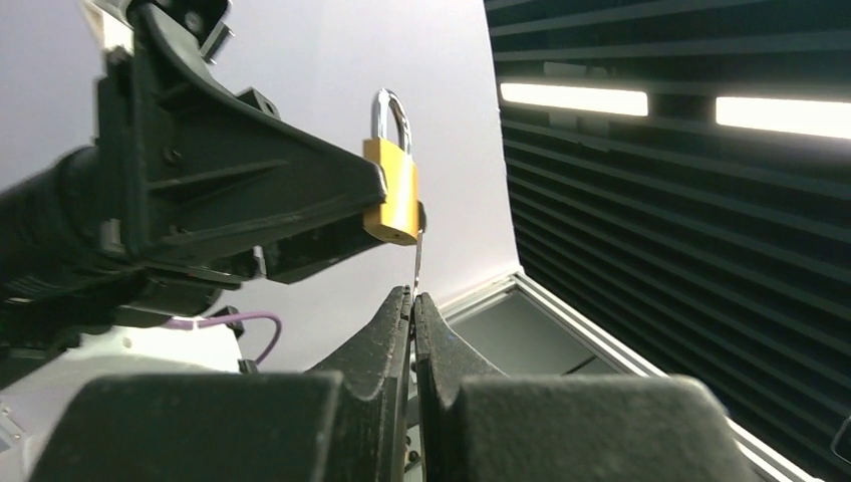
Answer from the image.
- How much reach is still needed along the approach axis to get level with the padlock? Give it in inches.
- approx. 0.7 inches
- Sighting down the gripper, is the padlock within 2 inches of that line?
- yes
